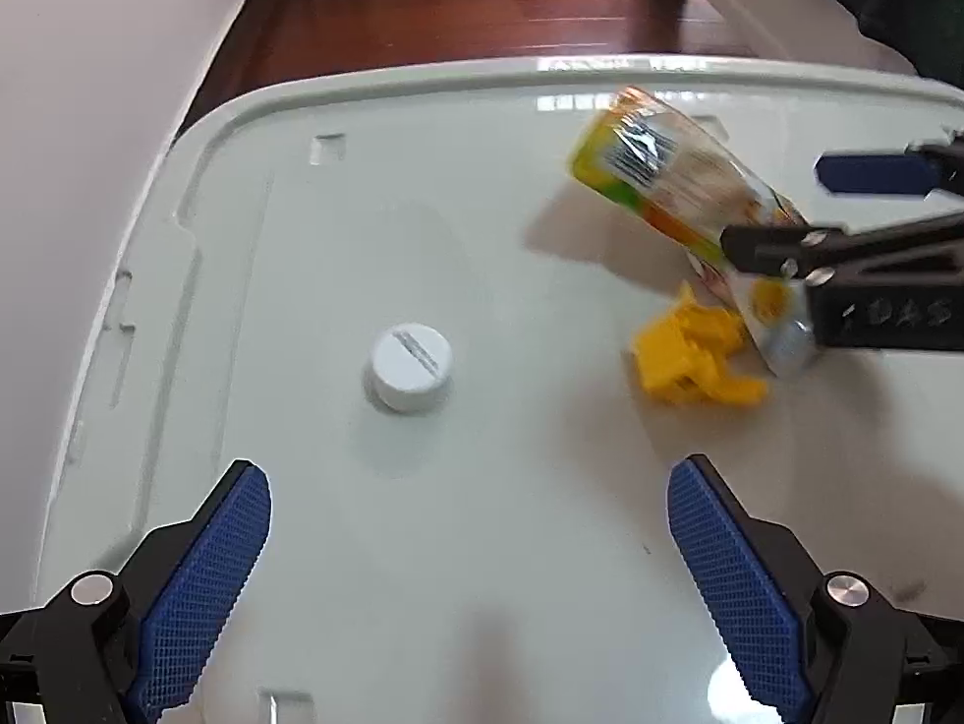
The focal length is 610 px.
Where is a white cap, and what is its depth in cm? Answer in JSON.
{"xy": [410, 367], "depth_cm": 22.5}
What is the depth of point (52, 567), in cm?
17.9
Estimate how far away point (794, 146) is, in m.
0.33
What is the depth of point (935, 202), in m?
0.30
